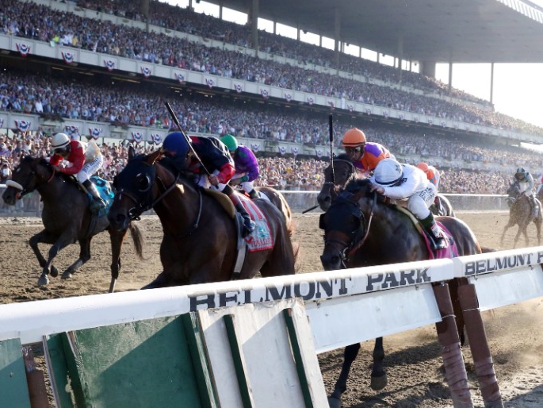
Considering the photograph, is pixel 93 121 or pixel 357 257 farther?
pixel 93 121

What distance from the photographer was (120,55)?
2909 cm

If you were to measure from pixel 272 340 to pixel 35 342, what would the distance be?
3.00 ft

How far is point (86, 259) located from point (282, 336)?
21.7 ft

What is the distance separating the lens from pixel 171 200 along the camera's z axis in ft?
17.0

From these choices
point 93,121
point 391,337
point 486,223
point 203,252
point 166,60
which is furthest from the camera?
point 166,60

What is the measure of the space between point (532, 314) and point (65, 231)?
207 inches

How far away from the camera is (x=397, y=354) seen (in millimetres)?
5747

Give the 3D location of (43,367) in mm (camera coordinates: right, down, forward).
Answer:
(-1488, 1062, 4847)

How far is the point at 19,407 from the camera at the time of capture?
197cm

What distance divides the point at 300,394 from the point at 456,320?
3.12m

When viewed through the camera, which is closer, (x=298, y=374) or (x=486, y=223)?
(x=298, y=374)

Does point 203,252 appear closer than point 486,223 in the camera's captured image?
Yes

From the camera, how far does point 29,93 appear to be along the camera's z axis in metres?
24.5

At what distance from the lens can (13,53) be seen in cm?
2569

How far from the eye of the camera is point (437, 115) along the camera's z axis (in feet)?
160

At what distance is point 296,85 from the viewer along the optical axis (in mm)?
37938

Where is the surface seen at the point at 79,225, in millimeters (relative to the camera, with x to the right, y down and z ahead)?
(-2248, 256, 8713)

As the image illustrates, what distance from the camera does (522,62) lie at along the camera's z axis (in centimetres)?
5742

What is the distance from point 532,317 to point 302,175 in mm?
19687

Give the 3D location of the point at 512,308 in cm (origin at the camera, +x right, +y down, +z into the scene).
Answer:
(267, 115, 811)

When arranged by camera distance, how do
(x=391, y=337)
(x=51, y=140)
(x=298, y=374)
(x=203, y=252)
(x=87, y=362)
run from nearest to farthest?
1. (x=87, y=362)
2. (x=298, y=374)
3. (x=203, y=252)
4. (x=391, y=337)
5. (x=51, y=140)

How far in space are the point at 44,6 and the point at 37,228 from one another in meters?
16.2
